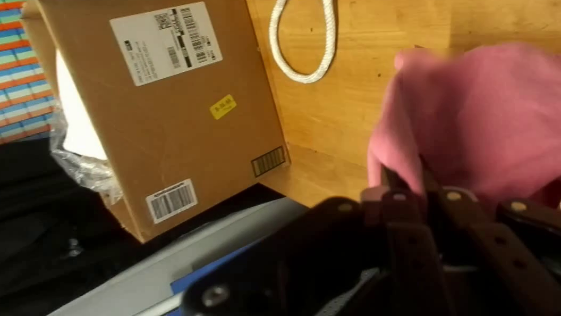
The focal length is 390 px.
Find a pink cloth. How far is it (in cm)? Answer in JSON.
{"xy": [517, 117], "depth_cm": 16.8}
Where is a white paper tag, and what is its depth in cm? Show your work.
Pixel: (165, 37)
Edge pixels: (122, 53), (211, 25)
Size in pixels = √((211 − 122)² + (53 − 25)²) = 93 px
Physical size ≈ 14.9 cm
Depth = focal length × physical size ÷ size in pixels = 390 × 14.9 ÷ 93 = 62.5 cm
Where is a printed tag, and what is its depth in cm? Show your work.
Pixel: (222, 107)
Edge pixels: (212, 114), (233, 99)
Size in pixels = √((233 − 212)² + (114 − 99)²) = 26 px
Physical size ≈ 4.8 cm
Depth = focal length × physical size ÷ size in pixels = 390 × 4.8 ÷ 26 = 72.0 cm
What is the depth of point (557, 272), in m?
0.11
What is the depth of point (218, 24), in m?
0.68
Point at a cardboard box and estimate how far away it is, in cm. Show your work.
Pixel: (172, 83)
Edge pixels: (86, 119), (256, 42)
Size in pixels = √((256 − 86)² + (119 − 42)²) = 187 px
Physical size ≈ 30.7 cm
Depth = focal length × physical size ÷ size in pixels = 390 × 30.7 ÷ 187 = 64.0 cm
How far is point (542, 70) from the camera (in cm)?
18.2
